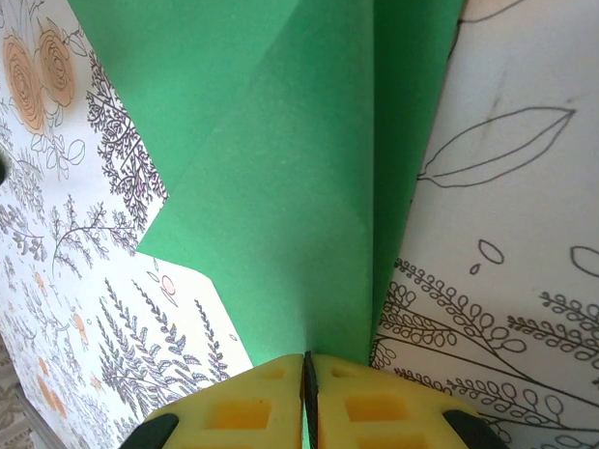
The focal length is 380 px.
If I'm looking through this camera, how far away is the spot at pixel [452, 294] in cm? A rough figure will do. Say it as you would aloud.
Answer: Six centimetres.
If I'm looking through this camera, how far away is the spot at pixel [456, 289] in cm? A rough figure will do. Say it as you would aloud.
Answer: Six centimetres.
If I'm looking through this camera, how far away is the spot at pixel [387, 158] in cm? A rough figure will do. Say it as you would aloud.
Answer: Six centimetres.
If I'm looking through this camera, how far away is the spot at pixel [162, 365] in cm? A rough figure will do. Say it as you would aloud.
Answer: Sixteen centimetres.
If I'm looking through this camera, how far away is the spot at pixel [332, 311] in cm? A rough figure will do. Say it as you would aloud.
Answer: Eight centimetres.
